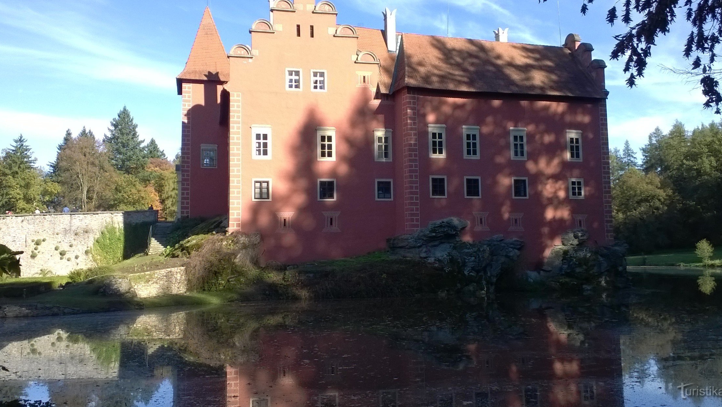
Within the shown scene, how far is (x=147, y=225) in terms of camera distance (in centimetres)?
3483

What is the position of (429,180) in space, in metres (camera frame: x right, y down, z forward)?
(3.30, -1.12, 29.45)

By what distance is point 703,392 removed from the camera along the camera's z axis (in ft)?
27.3

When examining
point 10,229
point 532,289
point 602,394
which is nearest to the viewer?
point 602,394

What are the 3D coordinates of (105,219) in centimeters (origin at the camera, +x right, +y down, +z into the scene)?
(-1408, 87, 3403)

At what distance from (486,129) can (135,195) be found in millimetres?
43695

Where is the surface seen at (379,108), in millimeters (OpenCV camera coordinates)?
(933, -4723, 30333)

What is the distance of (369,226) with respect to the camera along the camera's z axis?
97.2 feet

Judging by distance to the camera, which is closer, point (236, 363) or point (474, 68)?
point (236, 363)

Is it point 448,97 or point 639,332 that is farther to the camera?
point 448,97

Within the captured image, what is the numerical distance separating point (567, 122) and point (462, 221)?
8392 mm

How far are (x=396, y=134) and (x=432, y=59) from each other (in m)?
4.51

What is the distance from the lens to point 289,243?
93.4 ft

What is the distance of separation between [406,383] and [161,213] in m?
60.2

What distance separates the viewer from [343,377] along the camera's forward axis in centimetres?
977

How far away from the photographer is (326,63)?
29591mm

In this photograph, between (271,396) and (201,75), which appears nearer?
(271,396)

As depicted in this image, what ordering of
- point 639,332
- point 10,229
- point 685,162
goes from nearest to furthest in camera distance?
point 639,332, point 10,229, point 685,162

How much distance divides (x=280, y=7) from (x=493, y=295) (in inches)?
648

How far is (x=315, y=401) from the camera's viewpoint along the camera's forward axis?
828 cm

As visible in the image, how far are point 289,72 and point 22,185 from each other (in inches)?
1436

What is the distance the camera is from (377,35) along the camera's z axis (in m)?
34.7

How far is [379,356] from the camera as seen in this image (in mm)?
11564
